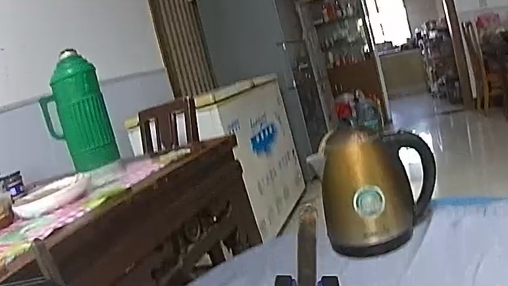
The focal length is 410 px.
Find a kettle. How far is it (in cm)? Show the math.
Position in the image: (372, 211)
Endpoints: (374, 254), (381, 132)
Size in pixels = √((381 - 374)² + (254 - 132)²) = 122 px
Real size ≈ 20.5 cm
Depth = focal length · real size / size in pixels = 410 · 20.5 / 122 = 68.9 cm
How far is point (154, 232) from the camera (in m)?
0.727
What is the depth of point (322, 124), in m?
3.564
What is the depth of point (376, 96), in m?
4.587
